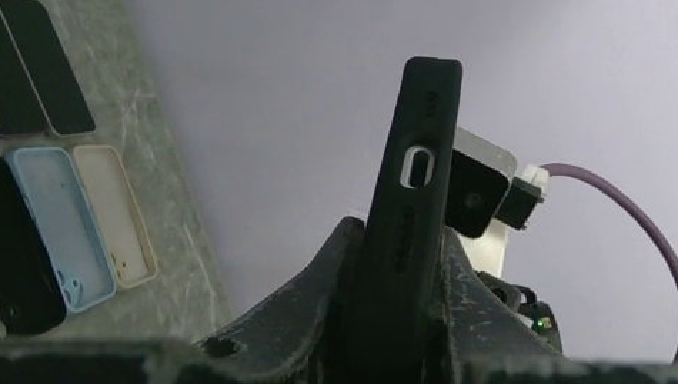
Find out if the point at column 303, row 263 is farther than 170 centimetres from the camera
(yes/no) No.
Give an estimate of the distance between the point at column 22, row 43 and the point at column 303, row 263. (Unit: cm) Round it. 44 centimetres.
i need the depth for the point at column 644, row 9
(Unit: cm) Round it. 76 centimetres.
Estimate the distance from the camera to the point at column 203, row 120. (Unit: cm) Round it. 90 centimetres.
